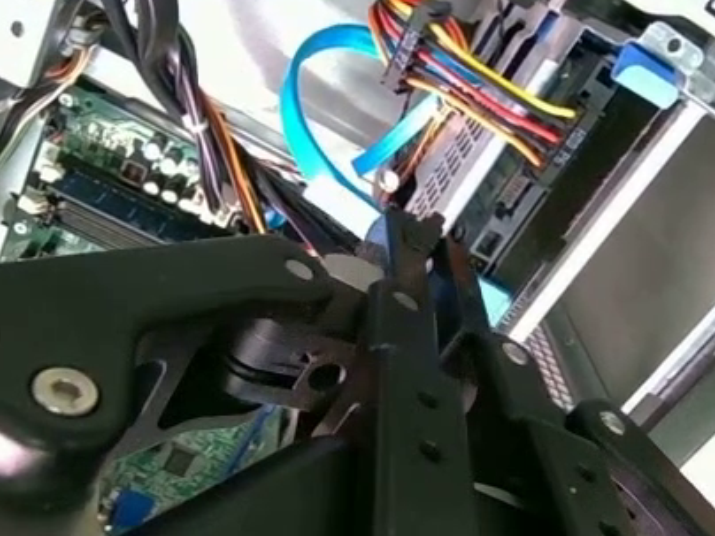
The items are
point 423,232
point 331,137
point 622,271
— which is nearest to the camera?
point 423,232

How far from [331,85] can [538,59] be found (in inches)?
6.25

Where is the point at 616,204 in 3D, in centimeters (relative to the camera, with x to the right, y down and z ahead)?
(7.4, -1.8, 20.0)

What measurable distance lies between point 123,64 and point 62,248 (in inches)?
3.99

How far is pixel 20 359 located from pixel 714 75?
0.584 feet

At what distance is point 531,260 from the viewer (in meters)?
0.21

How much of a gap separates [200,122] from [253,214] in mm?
45

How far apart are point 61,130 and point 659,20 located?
26.3 centimetres

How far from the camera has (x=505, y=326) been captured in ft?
0.72

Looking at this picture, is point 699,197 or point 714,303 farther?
point 699,197

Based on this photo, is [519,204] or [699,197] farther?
[699,197]

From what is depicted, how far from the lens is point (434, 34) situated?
182mm

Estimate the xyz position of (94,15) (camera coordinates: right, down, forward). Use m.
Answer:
(-0.106, -0.102, 0.287)

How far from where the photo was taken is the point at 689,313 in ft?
0.79

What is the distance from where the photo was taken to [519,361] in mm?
123

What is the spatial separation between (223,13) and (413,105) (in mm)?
103

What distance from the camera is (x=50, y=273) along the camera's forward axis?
0.08m

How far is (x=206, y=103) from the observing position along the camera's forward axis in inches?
10.85

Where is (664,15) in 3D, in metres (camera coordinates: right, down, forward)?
(0.073, -0.060, 0.169)

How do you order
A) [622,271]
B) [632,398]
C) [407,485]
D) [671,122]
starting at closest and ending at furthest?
[407,485], [671,122], [632,398], [622,271]

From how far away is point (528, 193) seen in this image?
0.20m

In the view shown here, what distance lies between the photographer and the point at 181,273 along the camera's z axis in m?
0.10
